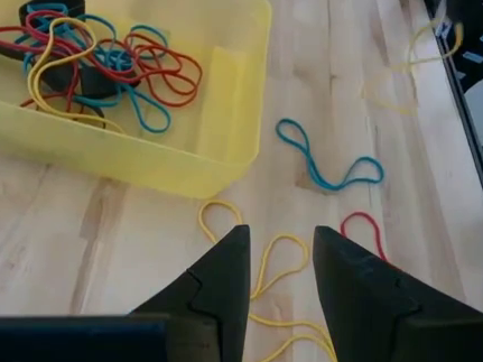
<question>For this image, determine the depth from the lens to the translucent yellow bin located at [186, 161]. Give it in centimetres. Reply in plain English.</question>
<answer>The distance from the camera to the translucent yellow bin located at [186, 161] is 22.1 cm.</answer>
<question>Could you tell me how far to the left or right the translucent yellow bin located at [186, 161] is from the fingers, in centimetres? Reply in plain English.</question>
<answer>In the left-right direction, the translucent yellow bin located at [186, 161] is displaced from the claw by 5.0 cm left.</answer>
